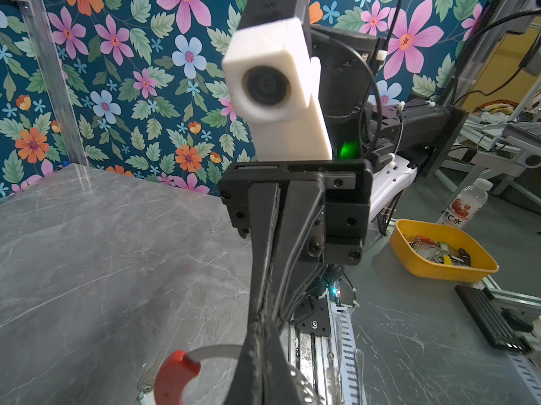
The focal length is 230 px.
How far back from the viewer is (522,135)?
0.437m

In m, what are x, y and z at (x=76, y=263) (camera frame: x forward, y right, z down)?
(0.447, -0.394, 0.116)

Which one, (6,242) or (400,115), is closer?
(400,115)

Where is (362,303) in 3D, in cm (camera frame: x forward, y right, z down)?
(51.4, 20.5, 21.3)

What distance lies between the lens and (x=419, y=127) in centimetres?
32.2

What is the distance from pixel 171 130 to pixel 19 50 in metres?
0.368

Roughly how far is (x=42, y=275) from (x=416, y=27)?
0.895 meters

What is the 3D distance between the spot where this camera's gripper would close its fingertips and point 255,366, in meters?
0.026

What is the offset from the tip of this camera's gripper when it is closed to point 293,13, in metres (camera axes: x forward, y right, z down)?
(0.005, 0.014, -0.128)

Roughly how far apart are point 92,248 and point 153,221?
0.136m

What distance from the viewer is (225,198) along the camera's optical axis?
161 millimetres

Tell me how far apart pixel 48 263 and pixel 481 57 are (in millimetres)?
976

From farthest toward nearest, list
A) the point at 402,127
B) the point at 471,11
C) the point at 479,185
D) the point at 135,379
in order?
the point at 479,185 > the point at 471,11 > the point at 135,379 > the point at 402,127

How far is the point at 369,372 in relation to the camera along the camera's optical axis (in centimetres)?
40.6

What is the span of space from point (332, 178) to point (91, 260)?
53.3 cm

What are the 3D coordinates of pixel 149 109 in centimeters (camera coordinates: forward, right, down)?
(65.2, -35.4, -25.4)

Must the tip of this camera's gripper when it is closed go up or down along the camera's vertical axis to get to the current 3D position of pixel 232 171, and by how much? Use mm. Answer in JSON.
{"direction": "up", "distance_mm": 73}

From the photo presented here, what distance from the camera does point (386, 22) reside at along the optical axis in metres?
0.505

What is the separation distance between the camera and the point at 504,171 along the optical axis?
595 millimetres

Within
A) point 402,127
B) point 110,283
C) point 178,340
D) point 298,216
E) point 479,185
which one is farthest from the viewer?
point 479,185

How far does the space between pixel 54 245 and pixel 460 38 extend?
969 mm

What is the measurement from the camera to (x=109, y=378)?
324 mm

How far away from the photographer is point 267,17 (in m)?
0.099

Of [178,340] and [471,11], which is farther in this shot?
[471,11]

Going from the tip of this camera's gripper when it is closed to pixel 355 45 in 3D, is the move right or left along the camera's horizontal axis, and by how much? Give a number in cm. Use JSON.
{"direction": "right", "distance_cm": 6.7}

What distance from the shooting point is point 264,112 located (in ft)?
0.378

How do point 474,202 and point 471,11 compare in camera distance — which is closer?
point 471,11
